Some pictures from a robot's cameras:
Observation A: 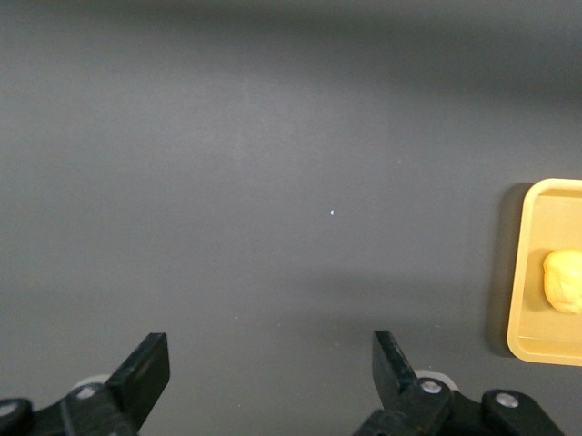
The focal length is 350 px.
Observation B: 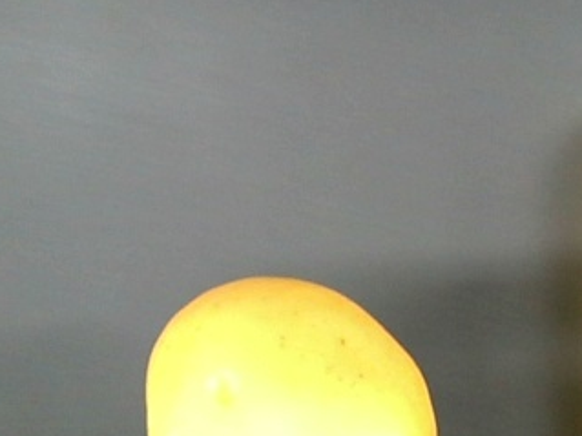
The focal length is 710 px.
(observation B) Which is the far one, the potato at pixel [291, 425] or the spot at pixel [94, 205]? The spot at pixel [94, 205]
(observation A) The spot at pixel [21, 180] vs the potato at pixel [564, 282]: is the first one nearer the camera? No
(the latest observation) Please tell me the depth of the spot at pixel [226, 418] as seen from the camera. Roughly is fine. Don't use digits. One hundred twenty-seven millimetres
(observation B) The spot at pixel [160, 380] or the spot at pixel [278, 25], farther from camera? The spot at pixel [278, 25]
